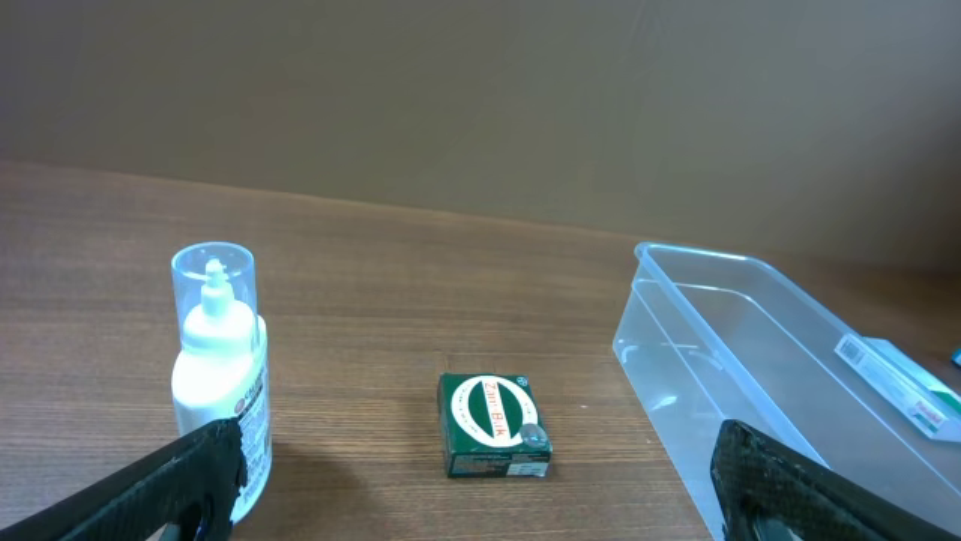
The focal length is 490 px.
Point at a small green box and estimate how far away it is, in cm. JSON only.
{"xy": [491, 427], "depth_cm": 29.5}
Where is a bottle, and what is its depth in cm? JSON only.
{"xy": [221, 374], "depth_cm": 19.5}
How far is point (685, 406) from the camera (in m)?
0.325
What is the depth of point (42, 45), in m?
0.473
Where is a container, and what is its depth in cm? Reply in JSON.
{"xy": [753, 328], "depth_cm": 42.8}
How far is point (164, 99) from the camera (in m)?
0.513
